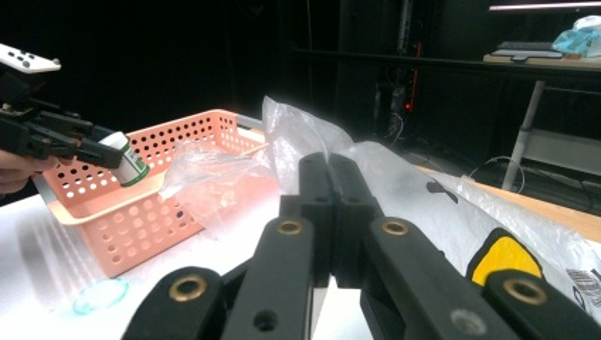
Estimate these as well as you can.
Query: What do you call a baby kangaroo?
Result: A joey
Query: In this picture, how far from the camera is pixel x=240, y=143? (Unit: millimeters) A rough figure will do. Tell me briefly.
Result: Roughly 547mm.
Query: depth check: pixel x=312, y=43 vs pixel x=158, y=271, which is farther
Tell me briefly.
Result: Pixel x=312, y=43, I'd say.
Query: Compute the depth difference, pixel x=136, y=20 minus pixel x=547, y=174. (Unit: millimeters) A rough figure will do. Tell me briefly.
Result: Estimated -571mm.
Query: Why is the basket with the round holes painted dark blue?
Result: The basket with the round holes isn't dark blue, it's a pinkish-orange color.
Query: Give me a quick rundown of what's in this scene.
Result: A dark gripper points out over a white surface, with a perforated plastic basket to the left and crinkly plastic packaging in the middle and to the right. Another gripper at the left edge, with a hand by it, is at a small white and green container over the basket. The background is mostly dark, with a shelf and some cables.
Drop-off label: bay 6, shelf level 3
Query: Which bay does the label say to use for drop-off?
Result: The label says to use bay 6.
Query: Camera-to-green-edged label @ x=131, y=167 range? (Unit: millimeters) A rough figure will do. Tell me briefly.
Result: Depth: 353mm.
